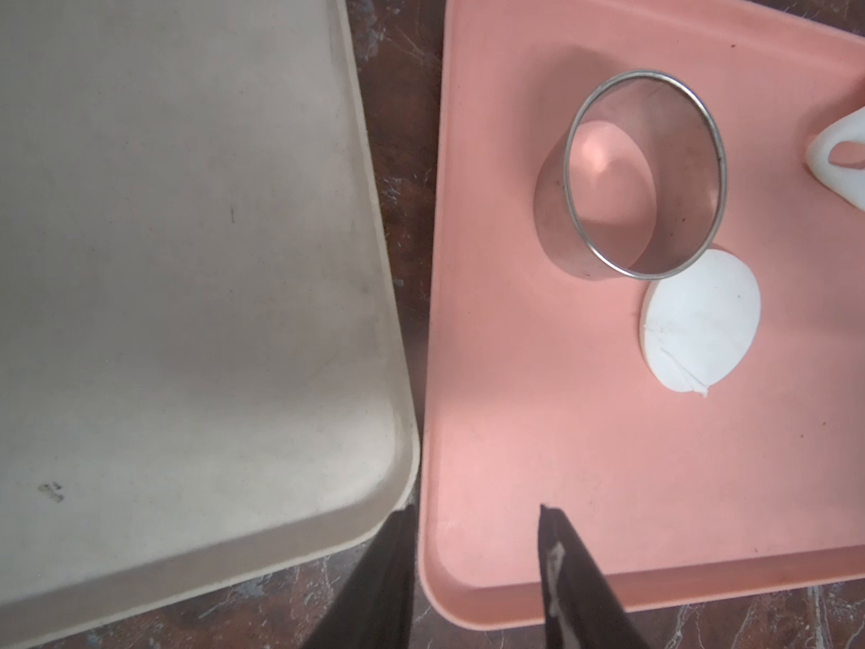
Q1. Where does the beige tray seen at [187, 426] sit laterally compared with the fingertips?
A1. 4.2 inches to the left.

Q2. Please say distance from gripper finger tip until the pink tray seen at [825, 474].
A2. 9.3 inches.

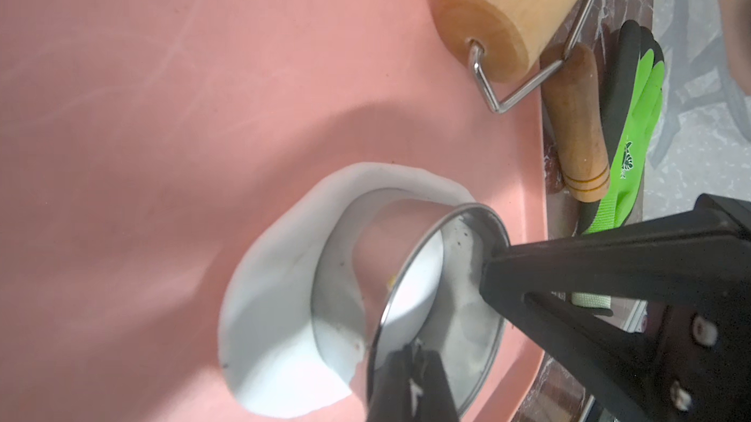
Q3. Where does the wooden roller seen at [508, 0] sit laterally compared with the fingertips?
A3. 1.2 inches to the right.

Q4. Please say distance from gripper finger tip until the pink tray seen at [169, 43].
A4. 3.7 inches.

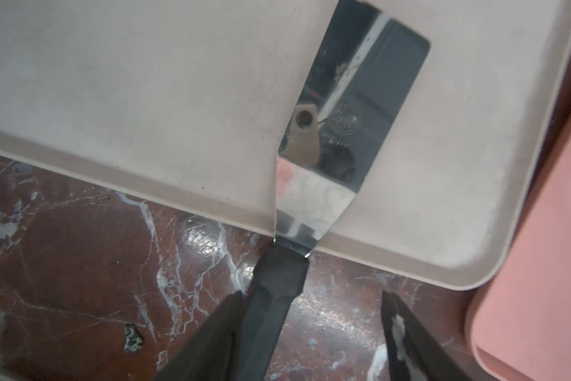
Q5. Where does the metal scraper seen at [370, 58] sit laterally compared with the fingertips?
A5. 1.5 inches to the right.

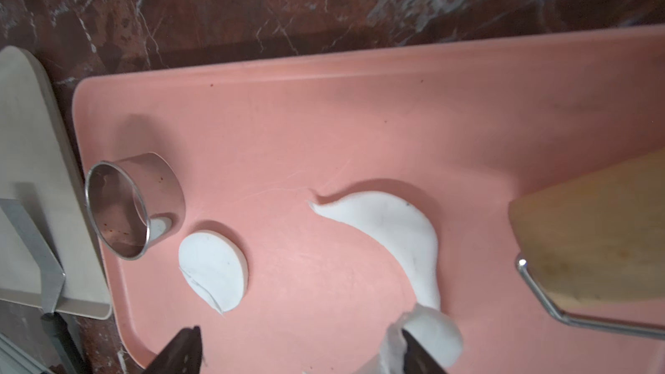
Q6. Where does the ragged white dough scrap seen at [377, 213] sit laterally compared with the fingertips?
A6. 1.8 inches to the right.

